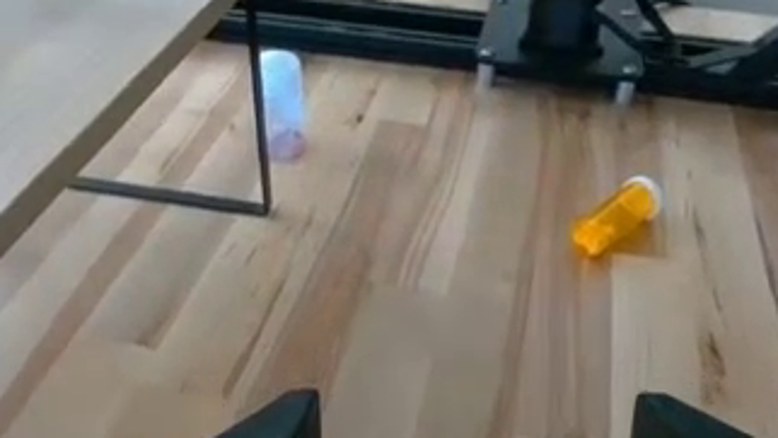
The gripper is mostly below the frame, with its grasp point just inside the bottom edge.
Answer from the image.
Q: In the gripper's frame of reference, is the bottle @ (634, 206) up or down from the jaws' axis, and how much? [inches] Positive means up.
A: -2.2
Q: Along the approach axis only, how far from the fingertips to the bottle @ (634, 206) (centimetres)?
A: 36.2
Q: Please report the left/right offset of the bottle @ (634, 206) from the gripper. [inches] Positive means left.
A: -4.6
